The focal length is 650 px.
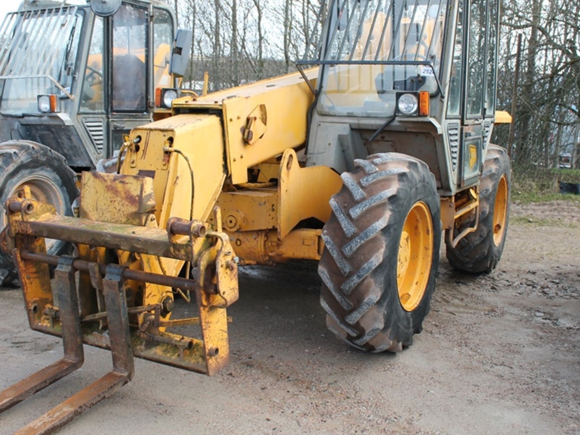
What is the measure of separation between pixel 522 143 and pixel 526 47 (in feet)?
6.09

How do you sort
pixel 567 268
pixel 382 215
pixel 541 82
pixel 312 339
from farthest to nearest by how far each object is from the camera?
1. pixel 541 82
2. pixel 567 268
3. pixel 312 339
4. pixel 382 215

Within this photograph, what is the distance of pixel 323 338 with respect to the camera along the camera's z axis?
4.82 meters

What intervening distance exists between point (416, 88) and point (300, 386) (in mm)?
2320

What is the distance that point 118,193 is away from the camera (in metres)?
3.59

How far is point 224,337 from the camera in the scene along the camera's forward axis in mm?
3421

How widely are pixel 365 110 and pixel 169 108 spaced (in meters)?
2.58

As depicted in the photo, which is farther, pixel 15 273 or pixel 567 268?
pixel 567 268

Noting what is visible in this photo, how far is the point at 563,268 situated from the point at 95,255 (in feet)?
17.3

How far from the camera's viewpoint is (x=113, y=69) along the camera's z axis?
700cm

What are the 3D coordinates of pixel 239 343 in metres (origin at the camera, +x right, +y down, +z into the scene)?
(-0.36, 0.91, 4.72)

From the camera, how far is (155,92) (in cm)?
727

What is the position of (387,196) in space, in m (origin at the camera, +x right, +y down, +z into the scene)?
(0.60, -0.13, 4.00)

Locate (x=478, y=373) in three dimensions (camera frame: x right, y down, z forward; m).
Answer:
(1.22, 1.01, 4.26)

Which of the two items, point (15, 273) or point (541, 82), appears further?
point (541, 82)

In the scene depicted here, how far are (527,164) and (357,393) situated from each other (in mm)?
10202

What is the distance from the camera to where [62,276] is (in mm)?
3634

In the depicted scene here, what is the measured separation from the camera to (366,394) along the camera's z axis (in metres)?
3.94

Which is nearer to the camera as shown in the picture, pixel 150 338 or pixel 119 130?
pixel 150 338

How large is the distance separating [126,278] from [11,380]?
119 cm

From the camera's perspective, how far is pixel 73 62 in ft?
21.7

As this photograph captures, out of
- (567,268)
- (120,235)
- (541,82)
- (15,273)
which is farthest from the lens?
(541,82)

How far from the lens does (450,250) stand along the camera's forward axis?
21.4 feet
